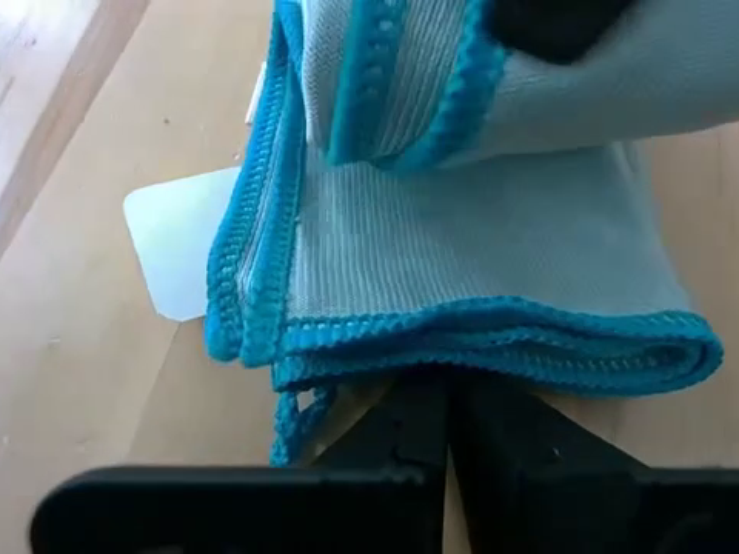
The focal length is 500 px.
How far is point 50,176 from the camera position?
0.407ft

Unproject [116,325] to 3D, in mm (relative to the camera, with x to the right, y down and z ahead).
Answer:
(-54, 10, 110)

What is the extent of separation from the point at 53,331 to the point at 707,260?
15.1cm

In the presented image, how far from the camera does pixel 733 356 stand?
0.108 meters

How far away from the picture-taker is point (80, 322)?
4.35 inches

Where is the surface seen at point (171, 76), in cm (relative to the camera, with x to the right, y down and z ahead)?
(-5.2, -5.3, 13.6)

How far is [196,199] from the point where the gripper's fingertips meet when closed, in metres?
0.072

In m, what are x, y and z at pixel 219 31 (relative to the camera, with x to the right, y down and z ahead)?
(-0.041, -0.068, 0.142)

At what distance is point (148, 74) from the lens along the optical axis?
13.6 centimetres

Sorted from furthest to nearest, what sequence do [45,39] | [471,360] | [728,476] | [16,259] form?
1. [45,39]
2. [16,259]
3. [471,360]
4. [728,476]

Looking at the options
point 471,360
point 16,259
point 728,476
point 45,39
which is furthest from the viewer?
point 45,39

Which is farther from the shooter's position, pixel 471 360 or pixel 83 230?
pixel 83 230

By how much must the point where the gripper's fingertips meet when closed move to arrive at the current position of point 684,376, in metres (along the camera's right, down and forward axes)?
(0.045, 0.000, -0.012)

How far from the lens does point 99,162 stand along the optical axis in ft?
0.412

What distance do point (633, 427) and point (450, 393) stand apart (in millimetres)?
49

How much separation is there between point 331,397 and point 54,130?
97mm

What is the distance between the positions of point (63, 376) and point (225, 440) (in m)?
0.036

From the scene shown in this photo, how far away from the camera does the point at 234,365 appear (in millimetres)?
106

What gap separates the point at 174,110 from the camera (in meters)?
0.131

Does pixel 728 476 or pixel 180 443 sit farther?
pixel 180 443

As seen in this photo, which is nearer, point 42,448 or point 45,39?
point 42,448

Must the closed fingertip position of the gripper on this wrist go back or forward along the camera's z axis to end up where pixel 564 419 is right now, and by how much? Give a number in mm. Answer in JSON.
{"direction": "back", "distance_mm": 40}

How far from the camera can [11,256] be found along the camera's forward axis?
0.381 ft

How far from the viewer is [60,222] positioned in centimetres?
11.9

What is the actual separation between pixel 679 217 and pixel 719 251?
13mm

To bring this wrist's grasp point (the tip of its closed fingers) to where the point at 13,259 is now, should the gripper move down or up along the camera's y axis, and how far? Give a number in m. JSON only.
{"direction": "up", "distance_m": 0.024}

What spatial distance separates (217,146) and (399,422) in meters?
0.089
